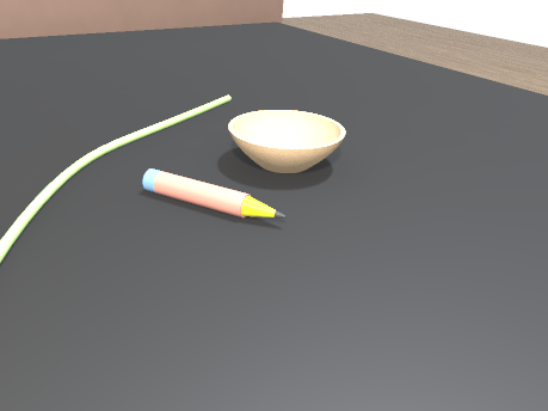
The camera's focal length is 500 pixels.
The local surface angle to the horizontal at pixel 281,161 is 49 degrees.
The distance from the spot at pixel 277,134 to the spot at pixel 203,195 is 11.6 centimeters.
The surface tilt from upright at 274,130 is 41 degrees.
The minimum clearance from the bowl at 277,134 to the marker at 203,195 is 4.2 centimeters.
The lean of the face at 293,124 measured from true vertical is 36 degrees.
